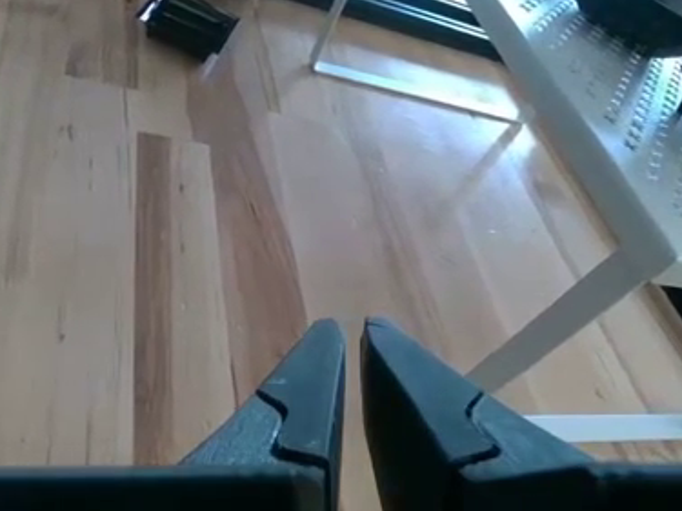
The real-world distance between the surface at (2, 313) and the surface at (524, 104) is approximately 51.4 centimeters.
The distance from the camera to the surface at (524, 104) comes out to 59.6 centimeters.
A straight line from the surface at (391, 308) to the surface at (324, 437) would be 27.9 centimeters long.
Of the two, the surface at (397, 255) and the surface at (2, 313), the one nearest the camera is the surface at (2, 313).
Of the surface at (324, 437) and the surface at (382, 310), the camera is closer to the surface at (324, 437).
